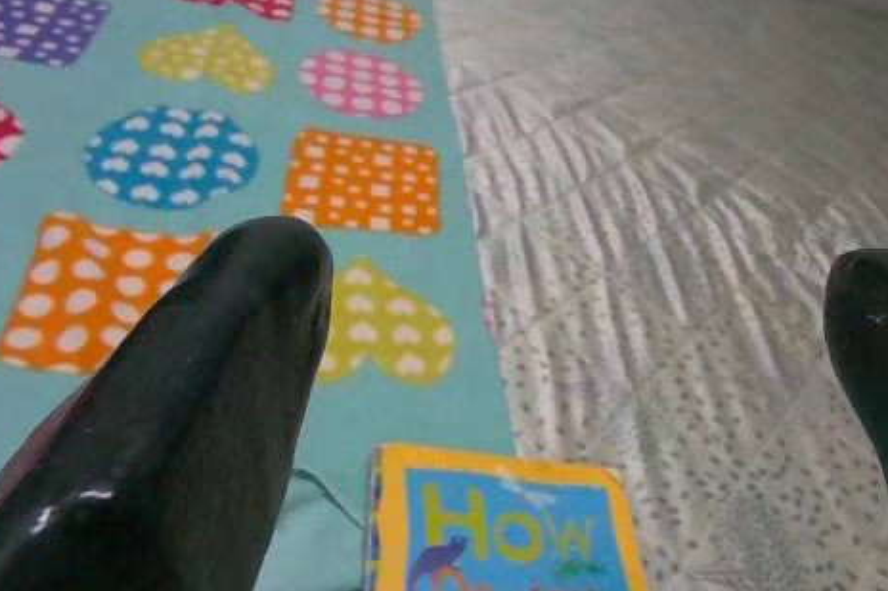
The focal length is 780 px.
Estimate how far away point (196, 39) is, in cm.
77.1
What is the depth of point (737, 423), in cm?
59.1
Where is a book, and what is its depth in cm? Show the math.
Location: (506, 567)
Opposite edges: (366, 563), (642, 563)
Size in pixels = 642 - 366 = 276 px
Real size ≈ 16.3 cm
Depth = focal length · real size / size in pixels = 780 · 16.3 / 276 = 46.1 cm
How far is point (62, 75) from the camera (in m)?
0.667
